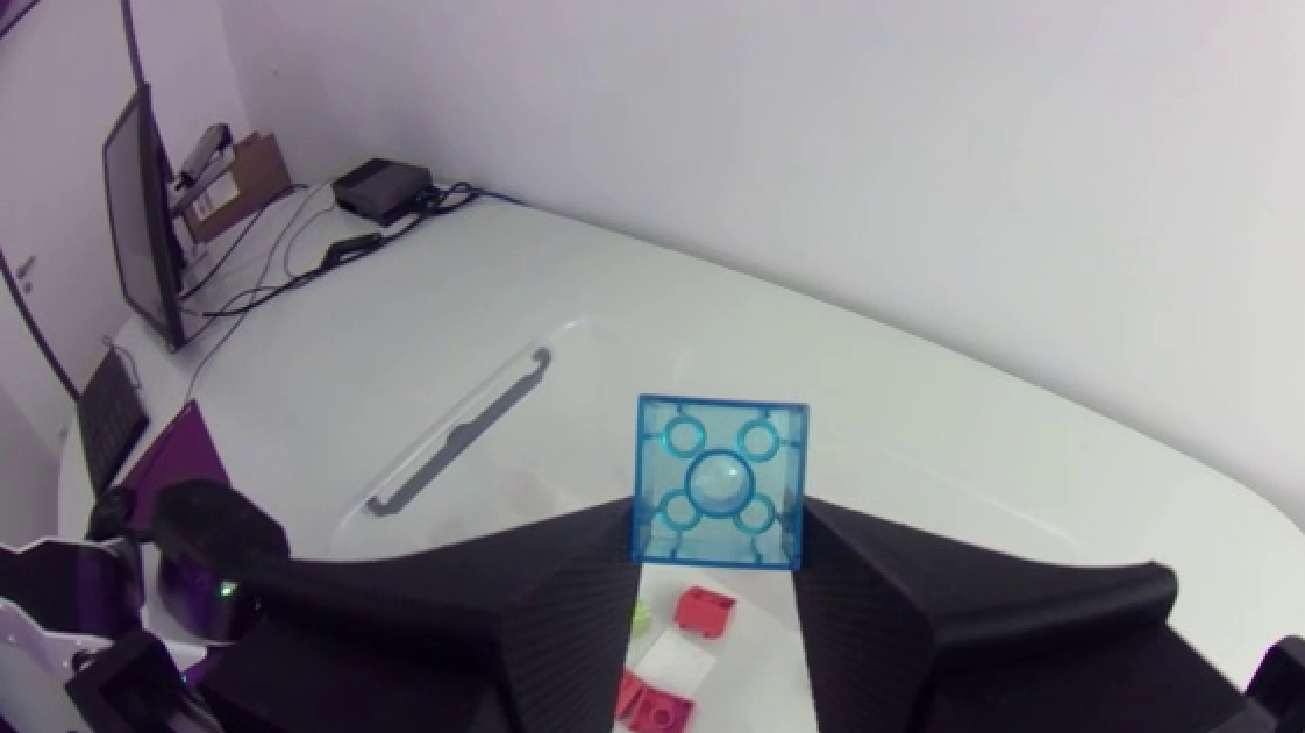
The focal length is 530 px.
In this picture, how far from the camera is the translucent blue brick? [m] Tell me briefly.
Around 0.095 metres.
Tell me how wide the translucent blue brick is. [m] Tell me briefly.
My estimate is 0.031 metres.
